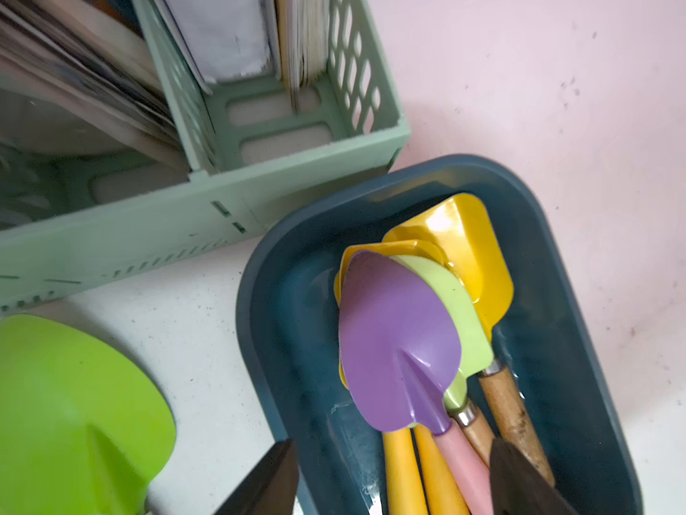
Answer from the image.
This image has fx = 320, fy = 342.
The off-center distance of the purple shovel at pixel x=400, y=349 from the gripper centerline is 5 millimetres to the right.
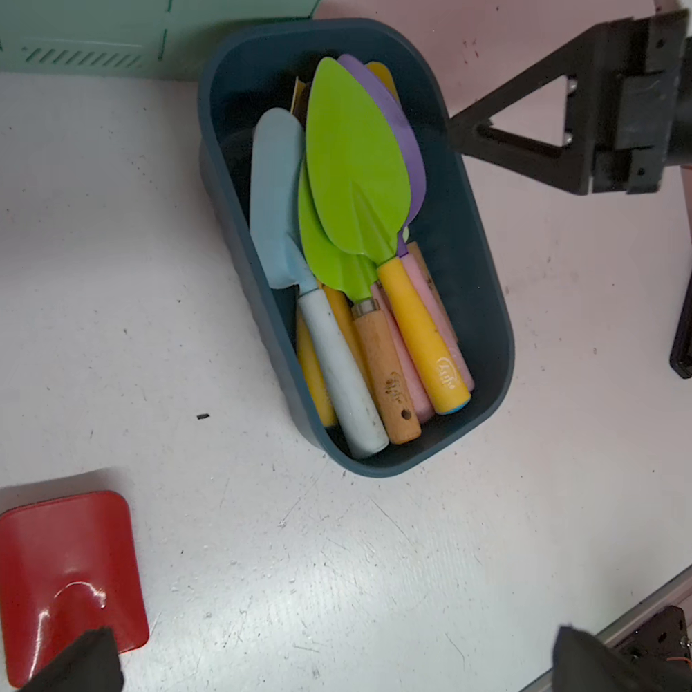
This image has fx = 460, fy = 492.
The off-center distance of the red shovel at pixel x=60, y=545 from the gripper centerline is 142 millimetres to the left.
